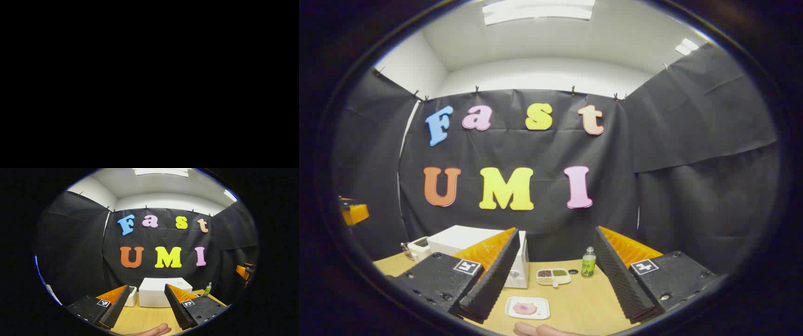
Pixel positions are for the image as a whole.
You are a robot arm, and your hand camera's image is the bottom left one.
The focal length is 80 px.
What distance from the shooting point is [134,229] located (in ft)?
3.08

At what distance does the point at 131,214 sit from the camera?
3.146 feet

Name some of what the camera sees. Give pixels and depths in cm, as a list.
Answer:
- toaster-like white appliance (131, 298): 44.4 cm
- microwave oven (161, 293): 43.5 cm

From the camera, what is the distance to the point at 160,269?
33.88 inches

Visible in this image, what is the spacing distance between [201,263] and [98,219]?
153.1cm

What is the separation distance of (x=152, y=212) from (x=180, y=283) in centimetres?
108.8

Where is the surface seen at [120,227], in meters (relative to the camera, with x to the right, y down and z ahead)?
(-0.402, -0.422, 0.940)

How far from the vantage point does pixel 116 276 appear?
0.85 metres

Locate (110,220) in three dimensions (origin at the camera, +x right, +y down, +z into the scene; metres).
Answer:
(-0.595, -0.565, 0.934)

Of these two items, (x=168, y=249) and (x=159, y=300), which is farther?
(x=168, y=249)

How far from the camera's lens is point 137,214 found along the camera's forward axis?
3.150 feet

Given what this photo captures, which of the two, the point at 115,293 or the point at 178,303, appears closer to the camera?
the point at 178,303

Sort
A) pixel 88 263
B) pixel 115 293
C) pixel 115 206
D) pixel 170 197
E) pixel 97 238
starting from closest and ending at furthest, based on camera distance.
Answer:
pixel 115 293 < pixel 88 263 < pixel 97 238 < pixel 170 197 < pixel 115 206

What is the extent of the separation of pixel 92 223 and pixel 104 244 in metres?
0.37

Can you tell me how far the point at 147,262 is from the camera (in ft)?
2.88

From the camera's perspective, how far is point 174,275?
2.712 ft

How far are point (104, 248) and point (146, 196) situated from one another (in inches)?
59.19

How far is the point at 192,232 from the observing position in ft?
2.81
